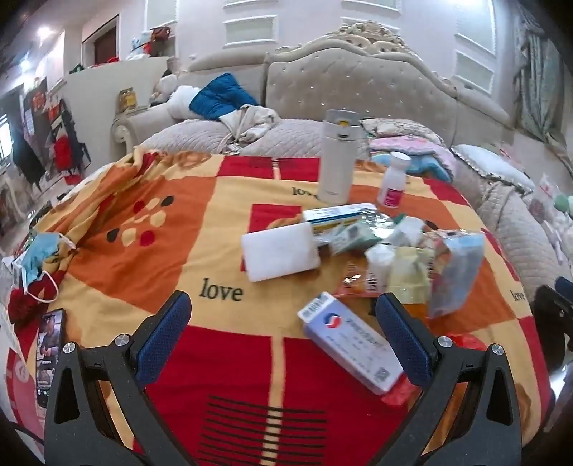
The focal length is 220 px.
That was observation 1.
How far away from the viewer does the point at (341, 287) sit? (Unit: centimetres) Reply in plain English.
Roughly 25.1 centimetres from the viewpoint.
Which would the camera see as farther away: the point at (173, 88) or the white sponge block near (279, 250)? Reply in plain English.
The point at (173, 88), I'd say.
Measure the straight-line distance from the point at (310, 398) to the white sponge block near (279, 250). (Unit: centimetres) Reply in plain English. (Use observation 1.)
That's roughly 16.5 centimetres.
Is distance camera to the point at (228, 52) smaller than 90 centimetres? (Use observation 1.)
no
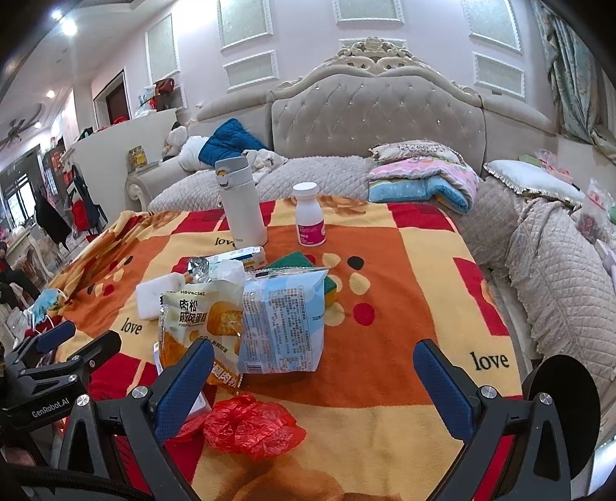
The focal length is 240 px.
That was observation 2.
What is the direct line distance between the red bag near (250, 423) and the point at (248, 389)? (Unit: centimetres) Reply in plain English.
The distance is about 7.4 centimetres.
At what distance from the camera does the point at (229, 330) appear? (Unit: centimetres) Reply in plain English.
Depth: 22.6 centimetres.
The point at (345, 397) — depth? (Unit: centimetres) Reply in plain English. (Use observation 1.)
The depth is 16.2 centimetres.
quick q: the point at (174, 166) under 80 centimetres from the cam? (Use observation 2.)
no
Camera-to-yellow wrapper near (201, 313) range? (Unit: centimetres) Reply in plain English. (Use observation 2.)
Close to 20.2 centimetres.
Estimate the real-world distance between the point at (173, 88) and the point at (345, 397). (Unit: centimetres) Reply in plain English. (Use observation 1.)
Somewhere around 219.6 centimetres.
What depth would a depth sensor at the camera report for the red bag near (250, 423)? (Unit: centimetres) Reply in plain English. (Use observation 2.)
About 15.6 centimetres from the camera.
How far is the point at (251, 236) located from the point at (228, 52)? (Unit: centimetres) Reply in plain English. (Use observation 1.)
I'd say 189.2 centimetres.
